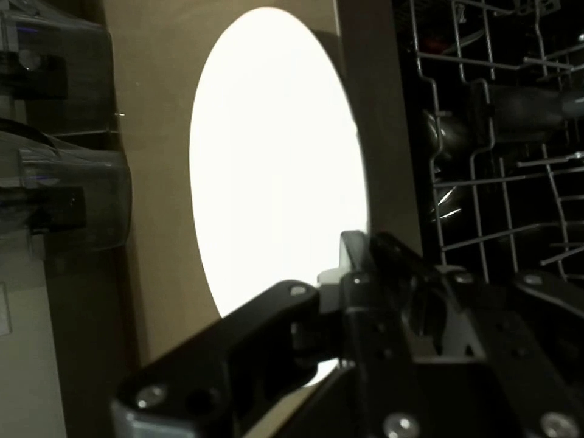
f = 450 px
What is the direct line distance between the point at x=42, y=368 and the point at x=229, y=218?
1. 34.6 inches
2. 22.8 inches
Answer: 2. 22.8 inches
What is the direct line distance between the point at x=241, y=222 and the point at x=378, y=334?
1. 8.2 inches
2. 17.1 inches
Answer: 1. 8.2 inches
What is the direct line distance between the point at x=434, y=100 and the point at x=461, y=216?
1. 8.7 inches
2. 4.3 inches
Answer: 2. 4.3 inches
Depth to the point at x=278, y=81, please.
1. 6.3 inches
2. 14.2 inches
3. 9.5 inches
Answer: 3. 9.5 inches
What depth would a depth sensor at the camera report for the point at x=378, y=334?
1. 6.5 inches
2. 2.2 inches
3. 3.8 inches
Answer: 3. 3.8 inches
